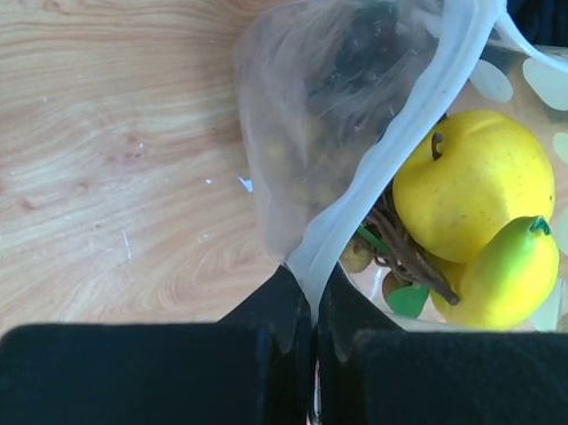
(1) The point at <512, 198> or the point at <450, 388>, which one's closer?
Solution: The point at <450, 388>.
(2) Looking at this photo, what's the depth of the point at <49, 234>?
Solution: Approx. 307 mm.
(3) What's the camera's distance to the point at <188, 44>?
Solution: Approx. 303 mm.
(4) Measure how far the point at <450, 388> and the point at <456, 347> are from each other.
Solution: Approx. 3 mm.
(5) What depth would a depth sensor at the camera report for the point at <529, 241>?
Solution: Approx. 143 mm.
